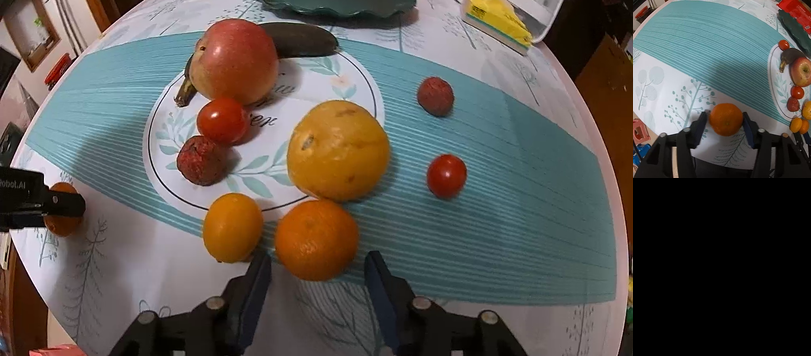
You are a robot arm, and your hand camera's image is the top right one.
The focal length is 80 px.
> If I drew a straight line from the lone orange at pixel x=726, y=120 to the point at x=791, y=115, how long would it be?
Approximately 17.2 centimetres
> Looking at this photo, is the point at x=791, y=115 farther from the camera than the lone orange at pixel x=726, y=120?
Yes
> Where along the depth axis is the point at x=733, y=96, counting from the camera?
Approximately 13.3 centimetres
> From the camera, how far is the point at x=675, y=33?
Approximately 13.2 centimetres
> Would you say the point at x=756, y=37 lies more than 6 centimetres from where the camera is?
Yes
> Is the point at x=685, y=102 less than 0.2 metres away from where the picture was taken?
Yes
